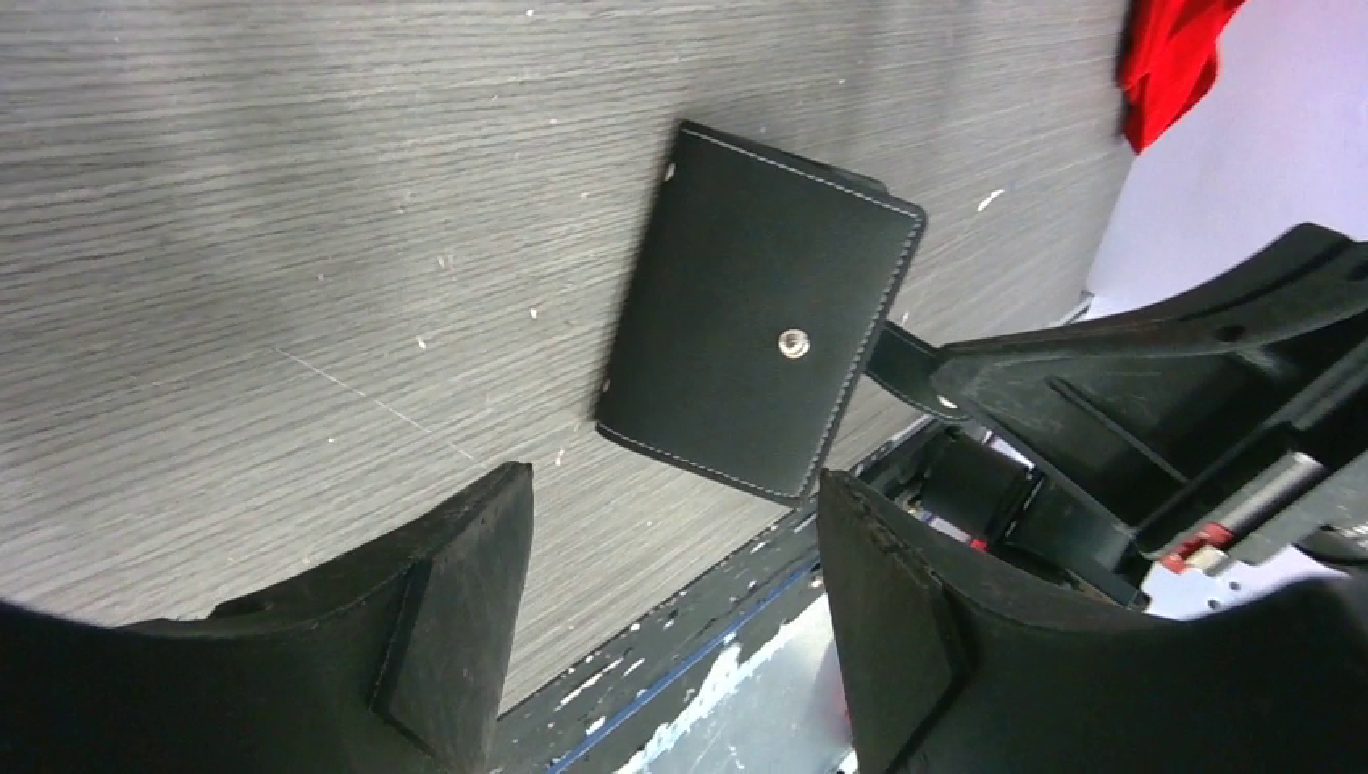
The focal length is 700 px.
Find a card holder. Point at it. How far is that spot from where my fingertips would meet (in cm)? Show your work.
Where the fingertips would meet: pixel (672, 475), depth ≈ 14.9 cm
Card holder: pixel (781, 241), depth ≈ 21.2 cm
Ahead = object depth − fingertip depth = 21.2 − 14.9 = 6.3 cm
Right of the fingertips ≈ 3.2 cm
Down from the fingertips ≈ -6.4 cm
Distance = √(ahead² + right² + down²) = √(6.3² + 3.2² + (-6.4)²) = 9.5 cm
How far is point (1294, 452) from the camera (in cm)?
18.7
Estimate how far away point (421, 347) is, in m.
0.182
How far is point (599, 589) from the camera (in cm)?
29.2
